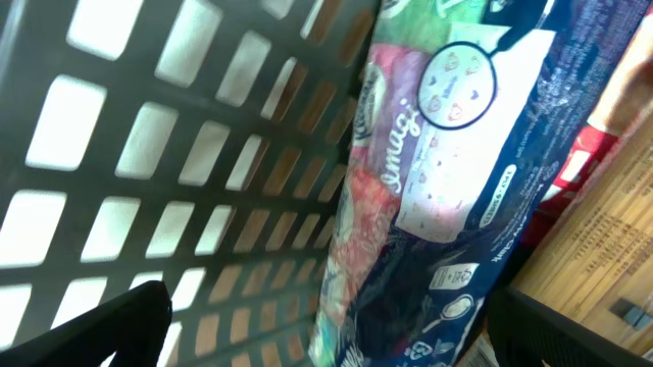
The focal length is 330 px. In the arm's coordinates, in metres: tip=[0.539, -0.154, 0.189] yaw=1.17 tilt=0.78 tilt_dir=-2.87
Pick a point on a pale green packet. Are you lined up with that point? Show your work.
Pale green packet: pixel (413, 21)
Spot straight below the gripper: (390, 278)
Error right in the picture ≈ 0.023 m
Error up in the picture ≈ 0.089 m
Picture right, in the arm's axes = (cos(yaw), sin(yaw)) = (cos(1.17), sin(1.17)) = (0.390, 0.921)
Picture up, in the arm's axes = (-sin(yaw), cos(yaw)) = (-0.921, 0.390)
Move = error right × picture right + error up × picture up = 0.023 × (0.390, 0.921) + 0.089 × (-0.921, 0.390) = (-0.073, 0.056) m
New position = tip + move = (0.539, -0.154) + (-0.073, 0.056) = (0.466, -0.098) m
Length of the move = √((-0.073)² + 0.056²) = 0.092 m
Lined up (within 0.02 m)? 0.092 ≥ 0.02, so no
